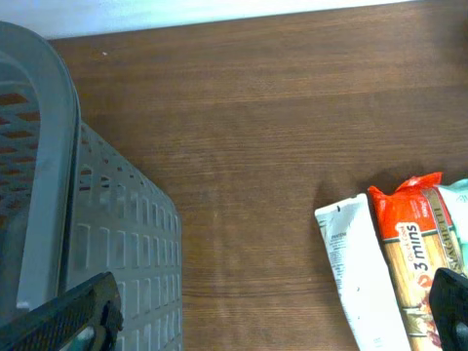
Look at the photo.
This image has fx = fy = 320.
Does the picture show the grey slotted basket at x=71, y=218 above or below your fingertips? In the picture, the grey slotted basket at x=71, y=218 is above the fingertips.
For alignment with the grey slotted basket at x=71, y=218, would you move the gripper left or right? Easy: left.
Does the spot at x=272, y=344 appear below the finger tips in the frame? Yes.
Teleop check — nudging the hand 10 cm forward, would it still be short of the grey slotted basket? no
